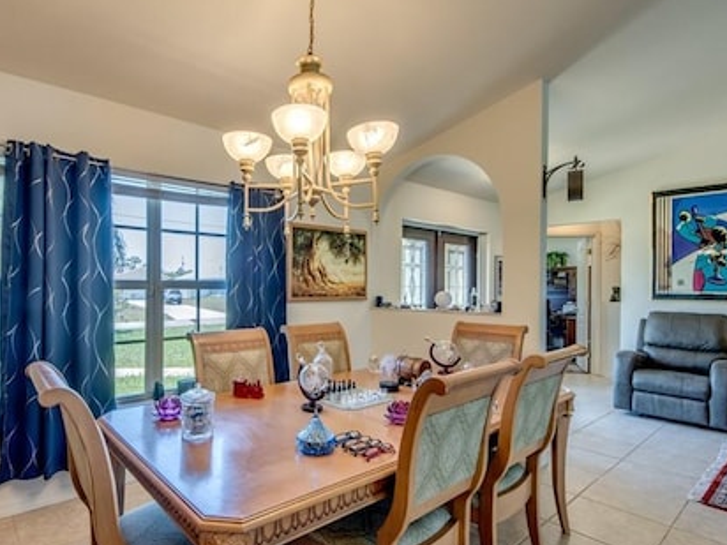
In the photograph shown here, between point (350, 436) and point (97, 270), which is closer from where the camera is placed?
point (350, 436)

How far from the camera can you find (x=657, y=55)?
10.7ft

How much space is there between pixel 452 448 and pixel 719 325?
4.35 meters

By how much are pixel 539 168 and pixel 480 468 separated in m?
2.32

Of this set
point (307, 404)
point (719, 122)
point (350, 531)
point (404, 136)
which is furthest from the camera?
point (719, 122)

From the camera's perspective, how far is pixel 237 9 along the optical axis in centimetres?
211

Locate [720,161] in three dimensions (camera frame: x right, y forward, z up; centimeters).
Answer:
(343, 488, 107)

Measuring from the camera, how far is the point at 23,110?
7.39 feet

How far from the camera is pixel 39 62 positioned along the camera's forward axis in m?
2.16

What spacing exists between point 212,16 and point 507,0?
150 cm

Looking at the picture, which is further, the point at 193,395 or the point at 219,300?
the point at 219,300

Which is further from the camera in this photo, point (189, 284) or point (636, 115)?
point (636, 115)

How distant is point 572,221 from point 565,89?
281cm

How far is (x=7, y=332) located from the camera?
2093mm

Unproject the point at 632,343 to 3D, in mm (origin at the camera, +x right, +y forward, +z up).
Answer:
(2940, 5390, -804)

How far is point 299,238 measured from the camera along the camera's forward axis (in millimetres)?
3580

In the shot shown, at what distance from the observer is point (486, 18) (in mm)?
2546

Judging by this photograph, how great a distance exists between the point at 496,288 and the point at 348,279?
9.21 ft

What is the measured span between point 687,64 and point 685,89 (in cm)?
44

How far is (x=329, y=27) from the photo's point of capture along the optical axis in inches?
93.4

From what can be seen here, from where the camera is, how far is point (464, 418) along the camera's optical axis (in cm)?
148

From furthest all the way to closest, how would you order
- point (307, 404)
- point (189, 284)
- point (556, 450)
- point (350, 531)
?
1. point (189, 284)
2. point (556, 450)
3. point (307, 404)
4. point (350, 531)

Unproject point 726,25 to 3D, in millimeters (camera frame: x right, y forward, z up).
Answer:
(2175, 3077, 1502)
